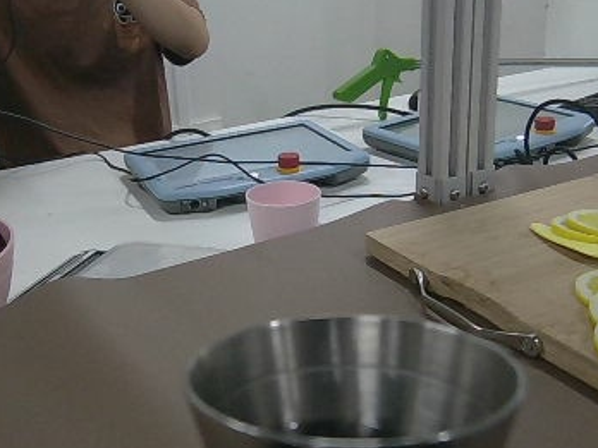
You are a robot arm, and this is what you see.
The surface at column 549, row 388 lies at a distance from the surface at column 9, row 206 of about 800 mm.
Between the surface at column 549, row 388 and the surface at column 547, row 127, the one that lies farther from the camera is the surface at column 547, row 127.
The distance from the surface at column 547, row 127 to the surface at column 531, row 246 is 627 mm.
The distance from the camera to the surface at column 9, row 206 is 1035 mm.
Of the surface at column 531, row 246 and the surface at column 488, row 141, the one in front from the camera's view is the surface at column 531, row 246.
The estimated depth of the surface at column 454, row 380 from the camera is 123 mm.
